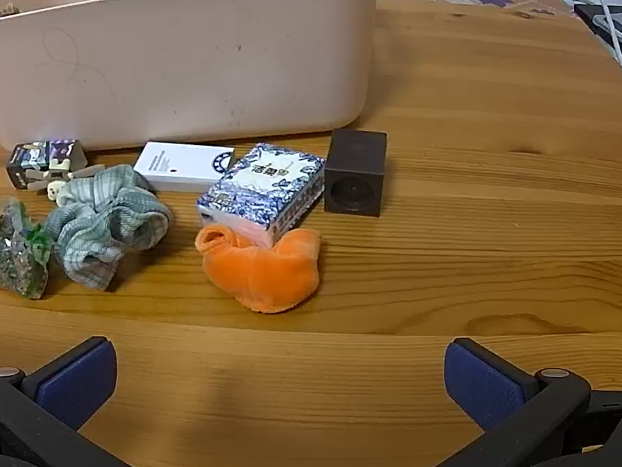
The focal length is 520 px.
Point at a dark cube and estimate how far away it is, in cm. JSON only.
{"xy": [354, 172], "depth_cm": 26.4}
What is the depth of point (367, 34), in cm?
28.6
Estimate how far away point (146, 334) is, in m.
0.235
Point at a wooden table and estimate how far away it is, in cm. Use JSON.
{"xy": [532, 223], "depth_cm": 27.3}
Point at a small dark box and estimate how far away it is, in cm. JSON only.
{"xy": [44, 157], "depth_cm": 30.2}
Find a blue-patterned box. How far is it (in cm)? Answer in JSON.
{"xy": [260, 188], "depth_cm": 26.7}
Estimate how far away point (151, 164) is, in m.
0.302
